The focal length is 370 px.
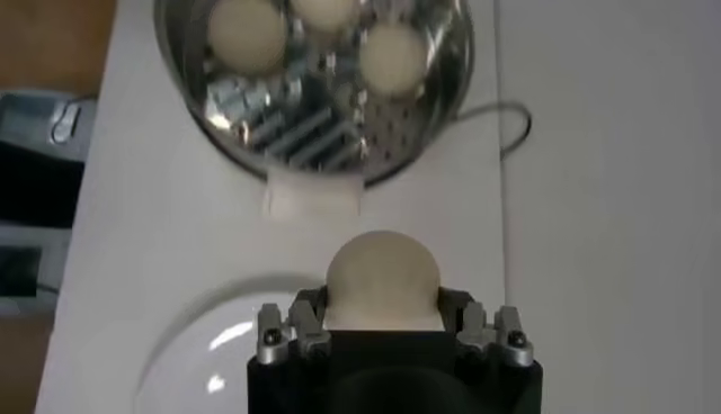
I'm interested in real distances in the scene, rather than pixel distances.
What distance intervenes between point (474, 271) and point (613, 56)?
1.613 ft

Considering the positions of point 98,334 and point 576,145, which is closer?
point 98,334

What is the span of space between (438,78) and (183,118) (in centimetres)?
35.0

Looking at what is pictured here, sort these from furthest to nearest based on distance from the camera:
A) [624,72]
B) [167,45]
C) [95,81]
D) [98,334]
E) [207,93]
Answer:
[95,81] → [624,72] → [98,334] → [207,93] → [167,45]

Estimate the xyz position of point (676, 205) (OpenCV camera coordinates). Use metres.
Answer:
(0.543, -0.006, 0.636)

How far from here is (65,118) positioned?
99.8cm

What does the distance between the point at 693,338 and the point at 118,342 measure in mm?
841

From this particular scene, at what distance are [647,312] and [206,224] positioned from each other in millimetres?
683

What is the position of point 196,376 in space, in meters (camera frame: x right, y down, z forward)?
(-0.204, 0.204, 0.445)

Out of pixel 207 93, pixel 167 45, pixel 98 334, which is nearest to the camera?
pixel 167 45

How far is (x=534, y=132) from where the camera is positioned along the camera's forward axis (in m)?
0.61

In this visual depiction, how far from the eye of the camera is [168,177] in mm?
491

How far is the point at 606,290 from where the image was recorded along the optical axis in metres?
0.58

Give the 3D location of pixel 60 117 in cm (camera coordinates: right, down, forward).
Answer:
(-83.3, -24.9, 100.0)

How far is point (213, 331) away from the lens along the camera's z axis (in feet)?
1.49

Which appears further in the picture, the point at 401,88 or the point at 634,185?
the point at 634,185

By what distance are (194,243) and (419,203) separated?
0.32m

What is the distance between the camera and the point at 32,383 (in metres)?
1.02

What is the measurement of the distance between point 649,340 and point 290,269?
56.8 cm

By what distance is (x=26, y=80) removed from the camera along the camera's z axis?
3.880 feet

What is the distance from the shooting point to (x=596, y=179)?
0.62 m

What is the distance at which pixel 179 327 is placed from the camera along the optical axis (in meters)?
0.46

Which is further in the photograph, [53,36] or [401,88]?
[53,36]
